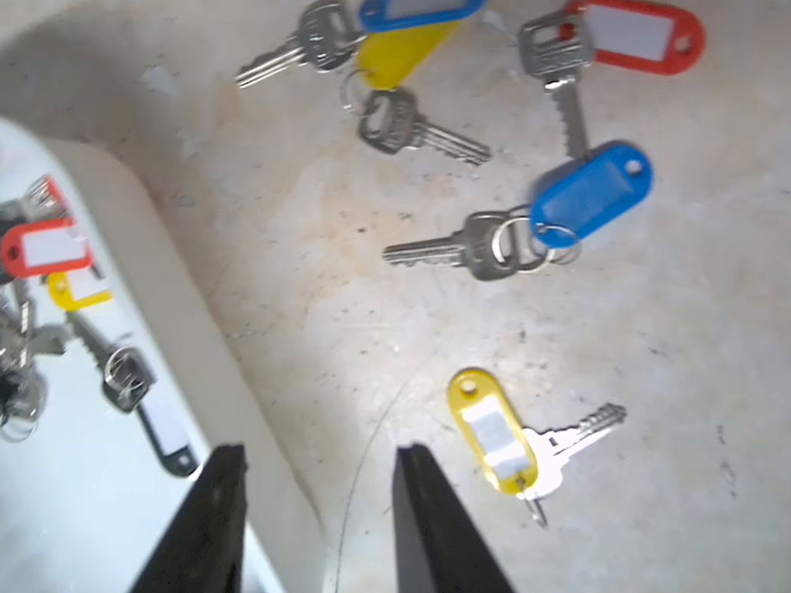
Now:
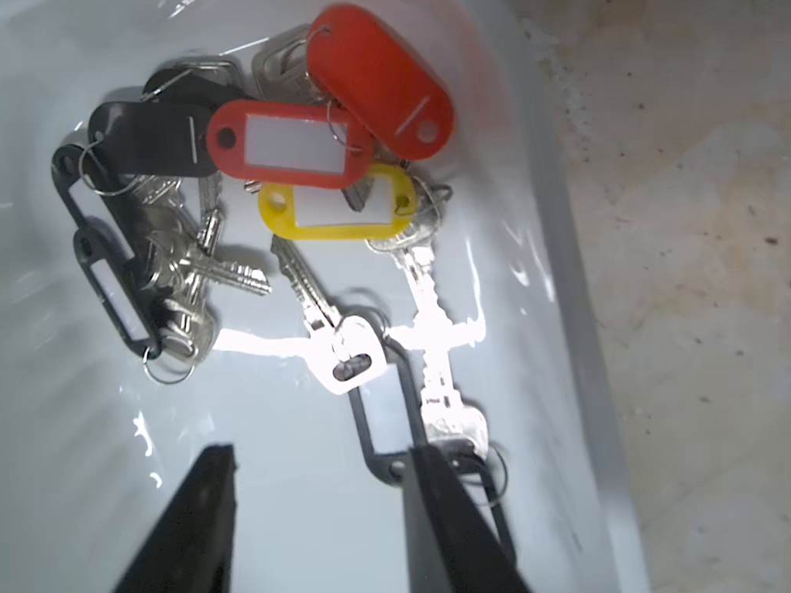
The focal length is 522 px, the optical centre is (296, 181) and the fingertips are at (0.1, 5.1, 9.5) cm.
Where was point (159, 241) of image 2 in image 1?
out of view
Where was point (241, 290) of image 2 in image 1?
[54, 356]
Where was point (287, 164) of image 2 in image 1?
[53, 260]
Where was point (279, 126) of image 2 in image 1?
[42, 237]
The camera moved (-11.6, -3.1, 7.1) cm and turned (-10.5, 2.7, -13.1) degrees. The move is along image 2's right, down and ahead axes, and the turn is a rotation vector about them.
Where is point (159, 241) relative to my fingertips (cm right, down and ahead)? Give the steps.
Same point in image 1: out of view, so can't triangulate
Depth by eye ~ 17.3 cm
Right of the camera ~ -4.5 cm
Down from the camera ~ 1.8 cm
From the fingertips = (right, down, depth) - fingertips = (-4.5, 1.8, 17.3) - (0.1, 5.1, 9.5) = (-4.6, -3.3, 7.8) cm
Between the fingers? no
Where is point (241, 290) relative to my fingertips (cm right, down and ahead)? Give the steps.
Same point in image 1: (54, 356)
Lens distortion: small
With the camera's turn undone = (54, 356) rotated by (10.5, -2.7, 13.1) degrees = (10, 198)
Shift in x = 10 - 241 = -231 px
Pixels from centre = 10 - 296 = -286 px
Depth = (focal length * move right - pixels from centre * move ahead) / shift = (522 * (-11.6) - (-286) * 7.1) / (-231) = (-6055.2 - (-2030.6)) / (-231) = -4024.6 / (-231) = 17.4 cm
Right of the camera ~ -1.8 cm
Down from the camera ~ 3.4 cm
From the fingertips = (right, down, depth) - fingertips = (-1.8, 3.4, 17.4) - (0.1, 5.1, 9.5) = (-1.9, -1.7, 7.9) cm
Between the fingers? no
